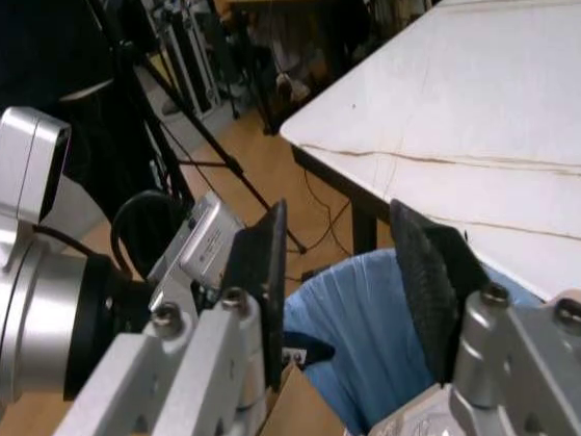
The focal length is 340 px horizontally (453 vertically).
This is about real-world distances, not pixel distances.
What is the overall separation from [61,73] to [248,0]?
1.146 metres

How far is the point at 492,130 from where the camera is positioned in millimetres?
352

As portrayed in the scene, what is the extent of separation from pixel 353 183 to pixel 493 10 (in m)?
0.366

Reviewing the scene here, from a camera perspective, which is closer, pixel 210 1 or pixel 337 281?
pixel 337 281

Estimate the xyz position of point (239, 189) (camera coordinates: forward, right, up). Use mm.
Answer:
(1933, -290, 121)

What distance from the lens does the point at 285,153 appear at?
2028 millimetres

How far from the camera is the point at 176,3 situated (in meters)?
2.583

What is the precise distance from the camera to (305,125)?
516 millimetres

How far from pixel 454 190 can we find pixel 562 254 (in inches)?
3.86

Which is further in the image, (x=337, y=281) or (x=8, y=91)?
(x=8, y=91)

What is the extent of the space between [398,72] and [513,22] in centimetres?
17.4

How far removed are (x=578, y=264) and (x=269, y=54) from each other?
6.536 feet

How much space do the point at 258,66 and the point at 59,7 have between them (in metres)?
1.478

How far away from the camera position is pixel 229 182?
2.010 meters

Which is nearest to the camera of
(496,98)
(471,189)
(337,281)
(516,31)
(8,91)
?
(337,281)

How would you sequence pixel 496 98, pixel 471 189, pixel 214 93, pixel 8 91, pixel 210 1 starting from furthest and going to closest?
1. pixel 214 93
2. pixel 210 1
3. pixel 8 91
4. pixel 496 98
5. pixel 471 189

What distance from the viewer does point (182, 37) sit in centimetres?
258.6

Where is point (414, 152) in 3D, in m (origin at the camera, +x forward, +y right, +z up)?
(0.377, 0.140, 0.056)

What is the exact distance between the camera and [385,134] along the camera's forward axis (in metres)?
0.420

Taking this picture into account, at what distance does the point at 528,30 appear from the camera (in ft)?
1.494

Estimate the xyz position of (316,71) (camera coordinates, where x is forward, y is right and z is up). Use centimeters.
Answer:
(214.9, 16.5, 70.1)

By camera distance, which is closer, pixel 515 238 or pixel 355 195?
pixel 515 238

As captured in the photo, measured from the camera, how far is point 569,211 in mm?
257
